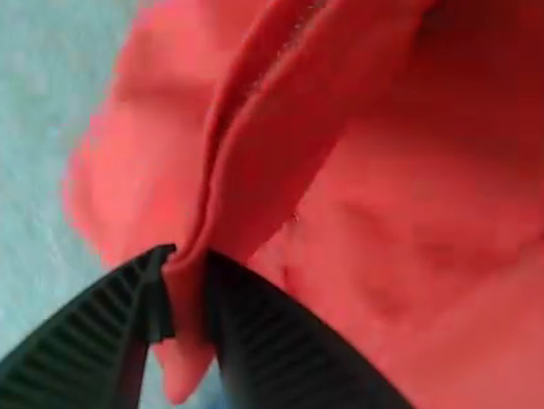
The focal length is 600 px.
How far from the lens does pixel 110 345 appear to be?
3.88 inches

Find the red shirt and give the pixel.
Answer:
(393, 145)

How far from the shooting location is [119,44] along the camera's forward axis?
272 millimetres

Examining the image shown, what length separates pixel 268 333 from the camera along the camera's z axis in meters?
0.105

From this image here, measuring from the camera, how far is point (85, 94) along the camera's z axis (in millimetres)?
283

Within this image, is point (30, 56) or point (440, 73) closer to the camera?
point (440, 73)

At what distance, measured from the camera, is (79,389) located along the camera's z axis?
0.089 m

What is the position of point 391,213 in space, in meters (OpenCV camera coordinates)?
(0.040, 0.003, 0.207)

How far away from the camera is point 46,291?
0.999ft

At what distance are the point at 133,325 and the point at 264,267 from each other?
129 millimetres

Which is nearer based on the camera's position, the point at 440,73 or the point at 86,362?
the point at 86,362

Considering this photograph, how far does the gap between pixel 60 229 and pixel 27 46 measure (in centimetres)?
9.7

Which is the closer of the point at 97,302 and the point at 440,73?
the point at 97,302

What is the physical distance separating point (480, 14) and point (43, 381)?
16.2 centimetres

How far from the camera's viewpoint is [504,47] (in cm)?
18.7

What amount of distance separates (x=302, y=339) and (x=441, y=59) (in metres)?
0.122

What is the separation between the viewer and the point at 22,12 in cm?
29.9

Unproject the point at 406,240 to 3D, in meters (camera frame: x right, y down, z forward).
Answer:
(0.044, 0.012, 0.207)
